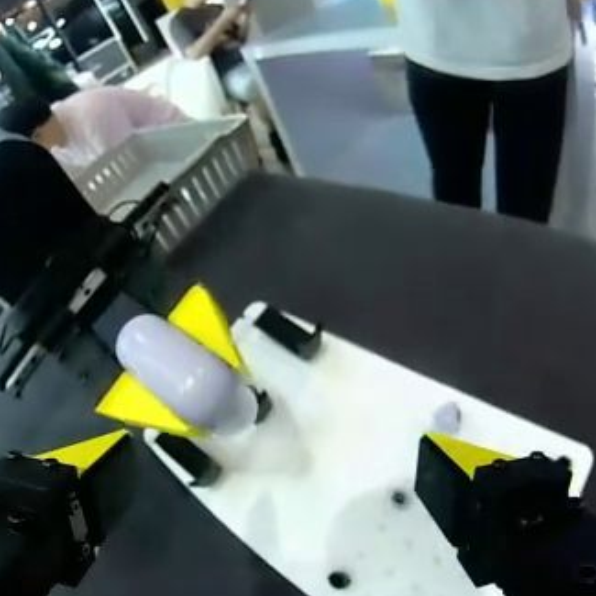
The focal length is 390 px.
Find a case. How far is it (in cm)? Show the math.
Pixel: (187, 373)
Edge pixels: (165, 405), (206, 350)
Span in pixels = √((206 - 165)² + (405 - 350)²) = 69 px
Actual span ≈ 2.2 cm
Distance from the camera = focal length · actual span / span in pixels = 390 · 2.2 / 69 = 12.4 cm
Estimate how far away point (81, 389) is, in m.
0.370
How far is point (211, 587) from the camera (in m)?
0.205
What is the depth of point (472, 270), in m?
0.294
